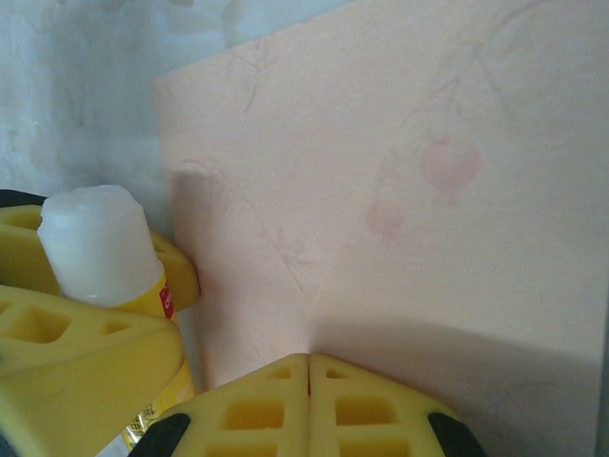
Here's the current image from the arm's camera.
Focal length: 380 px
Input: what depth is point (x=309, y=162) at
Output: Approximately 7.9 centimetres.
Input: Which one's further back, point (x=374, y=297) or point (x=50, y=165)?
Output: Point (x=50, y=165).
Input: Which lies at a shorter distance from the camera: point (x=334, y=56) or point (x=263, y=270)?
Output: Point (x=334, y=56).
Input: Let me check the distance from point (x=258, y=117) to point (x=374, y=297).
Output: Approximately 4.8 centimetres.
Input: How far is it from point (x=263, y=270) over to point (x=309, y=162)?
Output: Approximately 3.2 centimetres.
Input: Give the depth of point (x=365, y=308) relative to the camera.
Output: Approximately 7.7 centimetres.
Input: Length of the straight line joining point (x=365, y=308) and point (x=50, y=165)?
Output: Approximately 18.8 centimetres.
